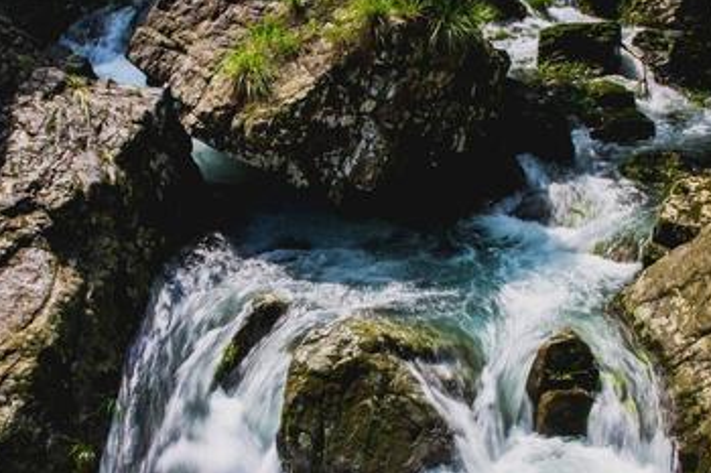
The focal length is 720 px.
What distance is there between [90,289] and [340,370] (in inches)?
103

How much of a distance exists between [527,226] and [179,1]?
5.54 metres

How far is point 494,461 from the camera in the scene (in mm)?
6211

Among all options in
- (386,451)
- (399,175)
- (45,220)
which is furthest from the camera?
(399,175)

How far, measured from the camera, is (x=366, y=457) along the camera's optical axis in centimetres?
605

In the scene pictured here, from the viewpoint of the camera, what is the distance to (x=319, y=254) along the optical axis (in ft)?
28.6

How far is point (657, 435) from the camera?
612 cm

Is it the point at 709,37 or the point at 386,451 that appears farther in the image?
the point at 709,37

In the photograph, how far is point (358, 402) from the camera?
241 inches

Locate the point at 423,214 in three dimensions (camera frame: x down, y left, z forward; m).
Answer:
(-0.28, -0.91, 9.47)

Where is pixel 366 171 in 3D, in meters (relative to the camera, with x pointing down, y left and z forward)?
(-0.73, -0.13, 8.21)

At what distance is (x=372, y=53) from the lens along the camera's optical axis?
26.8 ft

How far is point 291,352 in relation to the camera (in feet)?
22.7

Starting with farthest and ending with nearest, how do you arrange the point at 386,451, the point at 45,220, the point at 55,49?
the point at 55,49, the point at 45,220, the point at 386,451

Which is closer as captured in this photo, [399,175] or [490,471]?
[490,471]

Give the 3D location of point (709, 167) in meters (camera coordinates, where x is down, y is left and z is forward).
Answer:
(-0.92, -4.77, 9.58)

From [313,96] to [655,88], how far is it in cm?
665

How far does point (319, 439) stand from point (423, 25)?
4928 millimetres

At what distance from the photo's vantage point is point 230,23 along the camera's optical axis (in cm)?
932

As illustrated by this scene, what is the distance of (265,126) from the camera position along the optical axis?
8.13 metres

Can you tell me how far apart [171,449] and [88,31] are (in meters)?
8.72

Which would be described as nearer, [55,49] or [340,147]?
[340,147]

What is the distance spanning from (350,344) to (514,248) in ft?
10.8
